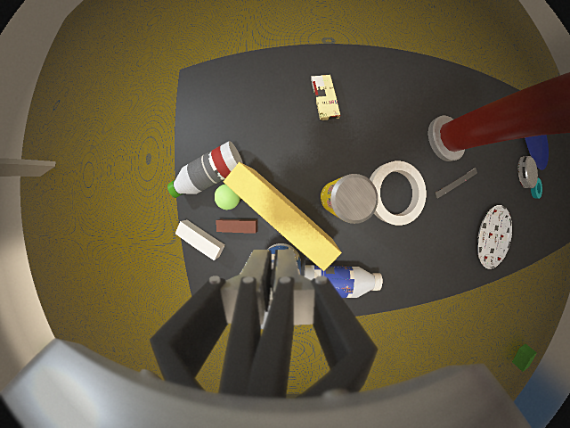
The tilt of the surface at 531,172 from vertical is 89°.
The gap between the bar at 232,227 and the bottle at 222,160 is 5.6 cm.
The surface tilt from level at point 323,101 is 0°.
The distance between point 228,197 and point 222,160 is 5.9 cm.
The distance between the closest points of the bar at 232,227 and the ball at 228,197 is 1.8 cm.
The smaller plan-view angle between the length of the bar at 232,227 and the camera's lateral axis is 1°.
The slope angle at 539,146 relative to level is 2°.
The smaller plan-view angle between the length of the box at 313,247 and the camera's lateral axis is 41°.
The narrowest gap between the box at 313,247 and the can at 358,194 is 2.9 cm.
